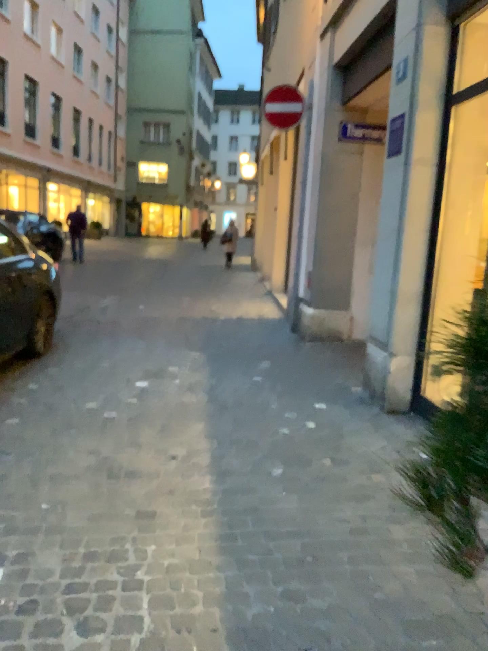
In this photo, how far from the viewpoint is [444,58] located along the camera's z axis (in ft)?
11.9

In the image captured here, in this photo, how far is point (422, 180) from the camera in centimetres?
372

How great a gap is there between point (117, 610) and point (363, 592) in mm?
870

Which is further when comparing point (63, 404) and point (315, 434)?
point (63, 404)

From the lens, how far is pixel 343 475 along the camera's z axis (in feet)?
9.53

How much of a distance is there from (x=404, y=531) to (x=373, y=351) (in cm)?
215

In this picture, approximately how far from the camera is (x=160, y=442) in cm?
326

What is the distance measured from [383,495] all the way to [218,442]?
1.03 m

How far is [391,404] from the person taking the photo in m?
3.71

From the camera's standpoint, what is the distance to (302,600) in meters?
1.93

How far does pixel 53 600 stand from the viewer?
188 cm

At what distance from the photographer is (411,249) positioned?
12.5 ft

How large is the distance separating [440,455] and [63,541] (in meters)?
1.97

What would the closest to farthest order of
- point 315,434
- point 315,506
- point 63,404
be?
point 315,506, point 315,434, point 63,404

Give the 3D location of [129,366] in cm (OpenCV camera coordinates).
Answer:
(-99, 42, 479)

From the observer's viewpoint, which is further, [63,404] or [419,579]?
[63,404]

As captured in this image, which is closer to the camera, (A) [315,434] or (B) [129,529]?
(B) [129,529]

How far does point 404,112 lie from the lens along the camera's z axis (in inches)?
148

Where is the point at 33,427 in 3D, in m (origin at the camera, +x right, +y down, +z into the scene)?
(-1.32, 0.68, 3.43)

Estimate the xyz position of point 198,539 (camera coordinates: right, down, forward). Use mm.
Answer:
(-186, 917, 2271)

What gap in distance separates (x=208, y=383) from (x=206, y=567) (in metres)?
2.36

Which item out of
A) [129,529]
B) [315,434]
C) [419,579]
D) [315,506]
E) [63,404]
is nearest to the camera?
[419,579]

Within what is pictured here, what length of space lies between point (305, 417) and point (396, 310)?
3.34 ft
